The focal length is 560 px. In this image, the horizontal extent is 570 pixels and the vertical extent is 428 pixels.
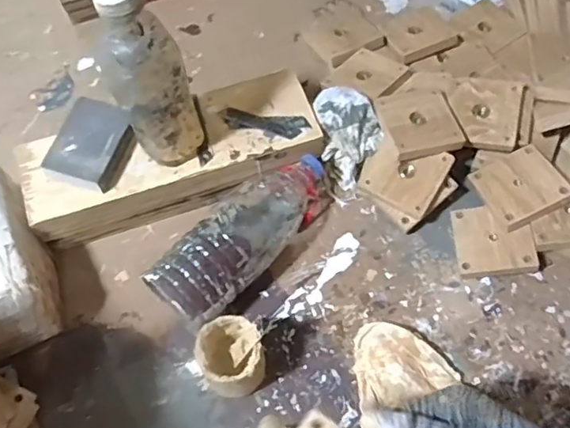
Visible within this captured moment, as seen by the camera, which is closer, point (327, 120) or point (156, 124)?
point (156, 124)

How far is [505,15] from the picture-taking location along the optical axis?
0.808m

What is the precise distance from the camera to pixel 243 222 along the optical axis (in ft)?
1.931

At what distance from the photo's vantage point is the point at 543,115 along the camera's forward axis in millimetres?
666

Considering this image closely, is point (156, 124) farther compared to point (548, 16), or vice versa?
point (548, 16)

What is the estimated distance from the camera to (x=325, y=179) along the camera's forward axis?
0.695m

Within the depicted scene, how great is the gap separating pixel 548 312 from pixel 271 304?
0.306 metres

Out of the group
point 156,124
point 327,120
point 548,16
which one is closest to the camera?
point 156,124

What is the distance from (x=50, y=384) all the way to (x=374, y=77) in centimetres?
52.7

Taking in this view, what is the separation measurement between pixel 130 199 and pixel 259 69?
0.284 m

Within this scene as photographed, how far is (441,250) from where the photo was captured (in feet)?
2.135

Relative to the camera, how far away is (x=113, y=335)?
60.6cm

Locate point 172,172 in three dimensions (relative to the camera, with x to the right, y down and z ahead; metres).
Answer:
(-0.126, -0.045, 0.622)

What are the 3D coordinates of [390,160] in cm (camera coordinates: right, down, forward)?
(12.1, -6.0, 65.1)

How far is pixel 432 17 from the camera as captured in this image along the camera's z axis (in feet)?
2.631

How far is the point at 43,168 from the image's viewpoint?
60.7cm

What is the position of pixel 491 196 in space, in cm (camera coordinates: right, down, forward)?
(23.4, -1.8, 63.7)

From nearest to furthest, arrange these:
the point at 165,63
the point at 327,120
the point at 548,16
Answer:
1. the point at 165,63
2. the point at 327,120
3. the point at 548,16

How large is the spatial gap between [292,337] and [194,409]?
0.421 ft

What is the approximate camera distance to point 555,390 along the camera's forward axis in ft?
1.838

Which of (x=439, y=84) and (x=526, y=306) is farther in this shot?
(x=439, y=84)

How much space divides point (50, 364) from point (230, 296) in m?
0.215

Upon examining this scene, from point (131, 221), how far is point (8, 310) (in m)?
0.173
